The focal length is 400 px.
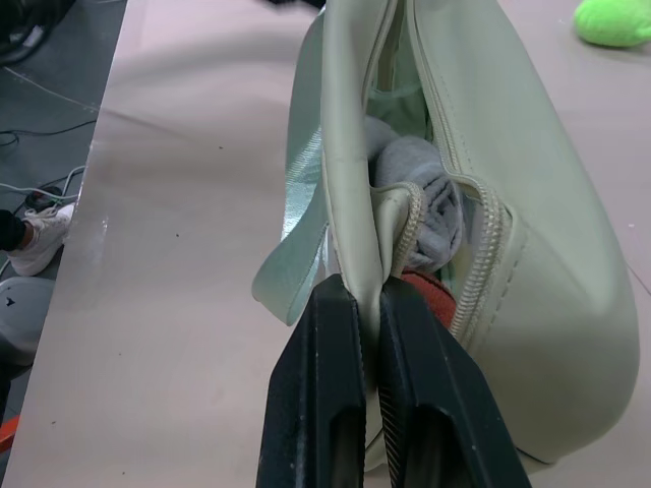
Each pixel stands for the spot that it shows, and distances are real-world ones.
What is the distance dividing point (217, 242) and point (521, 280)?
0.229m

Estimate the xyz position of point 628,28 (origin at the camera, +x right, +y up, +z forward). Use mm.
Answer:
(318, 222, 410)

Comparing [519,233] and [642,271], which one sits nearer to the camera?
[519,233]

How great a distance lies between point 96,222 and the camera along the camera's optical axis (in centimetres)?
30.0

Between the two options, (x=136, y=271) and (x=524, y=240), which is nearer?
(x=524, y=240)

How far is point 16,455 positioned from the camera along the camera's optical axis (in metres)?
0.208

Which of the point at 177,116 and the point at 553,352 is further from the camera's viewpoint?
the point at 177,116

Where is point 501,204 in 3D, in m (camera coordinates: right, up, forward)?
(0.044, 0.009, 0.097)

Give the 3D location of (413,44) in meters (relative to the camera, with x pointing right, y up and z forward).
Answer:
(0.035, 0.076, 0.151)

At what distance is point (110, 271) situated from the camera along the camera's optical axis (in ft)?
0.897

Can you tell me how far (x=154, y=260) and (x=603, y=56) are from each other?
1.623ft

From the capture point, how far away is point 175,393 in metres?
0.223

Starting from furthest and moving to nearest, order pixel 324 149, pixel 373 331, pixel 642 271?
pixel 642 271
pixel 324 149
pixel 373 331

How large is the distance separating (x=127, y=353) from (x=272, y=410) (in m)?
0.211

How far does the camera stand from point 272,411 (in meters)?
0.061

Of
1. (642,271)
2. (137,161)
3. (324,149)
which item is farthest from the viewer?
(137,161)

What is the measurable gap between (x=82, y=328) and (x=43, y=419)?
0.174 feet

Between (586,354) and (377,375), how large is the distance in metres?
0.052

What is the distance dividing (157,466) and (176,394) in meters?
0.036

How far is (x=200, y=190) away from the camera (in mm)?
318

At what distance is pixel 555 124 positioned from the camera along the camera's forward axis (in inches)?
5.08

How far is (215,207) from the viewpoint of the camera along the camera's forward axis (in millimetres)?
306

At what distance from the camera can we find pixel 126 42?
0.462 metres
